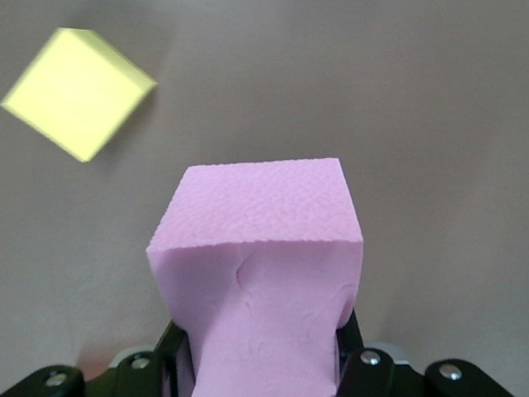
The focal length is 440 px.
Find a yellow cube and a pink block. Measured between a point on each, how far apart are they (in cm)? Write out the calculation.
Yellow cube: at (80, 88), depth ≈ 27.8 cm
Pink block: at (255, 251), depth ≈ 12.3 cm
Difference in the image plane ≈ 14.3 cm
Depth difference = 27.8 - 12.3 = 15.5 cm
Straight-line distance = √(difference in the image plane² + depth difference²) = √(14.3² + 15.5²) = 21.1 cm
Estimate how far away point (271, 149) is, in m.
0.37
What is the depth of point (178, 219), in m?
0.14
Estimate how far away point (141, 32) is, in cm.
33.1
